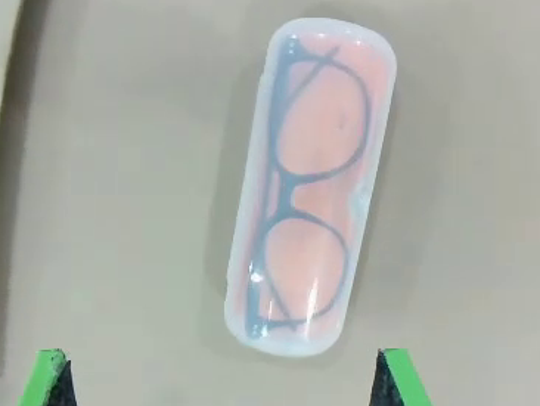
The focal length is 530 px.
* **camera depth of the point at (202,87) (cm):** 26.5
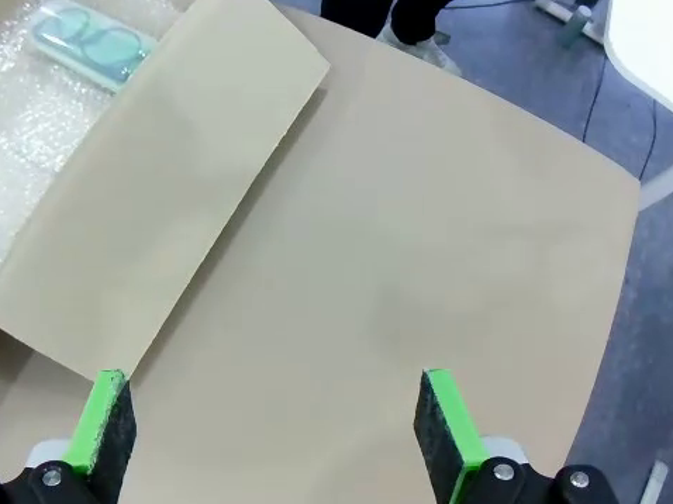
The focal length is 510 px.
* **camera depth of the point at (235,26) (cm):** 38.3
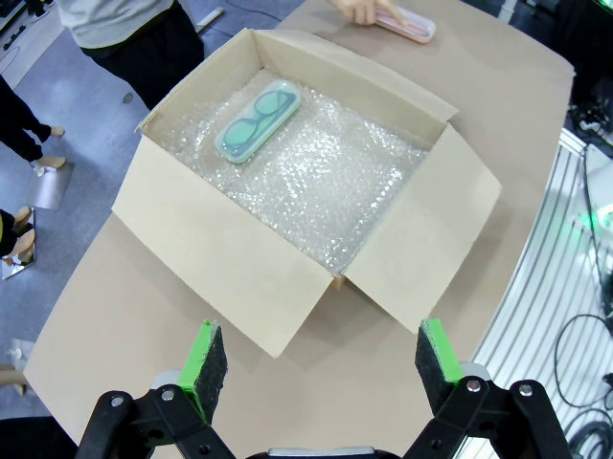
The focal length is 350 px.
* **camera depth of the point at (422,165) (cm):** 39.5
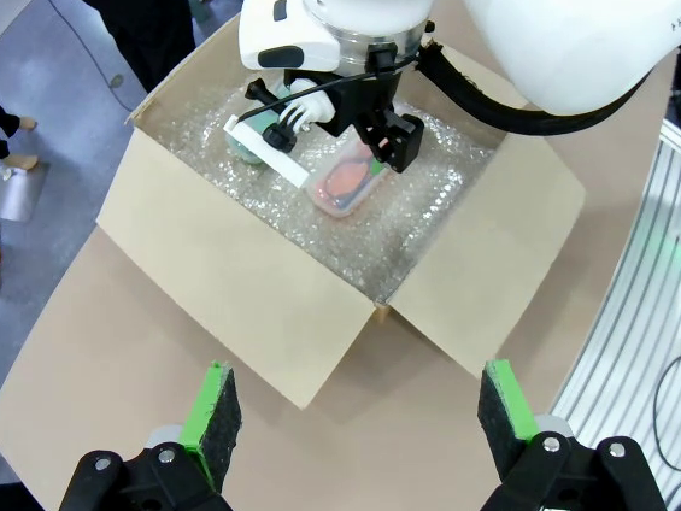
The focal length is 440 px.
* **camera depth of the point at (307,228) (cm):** 49.2
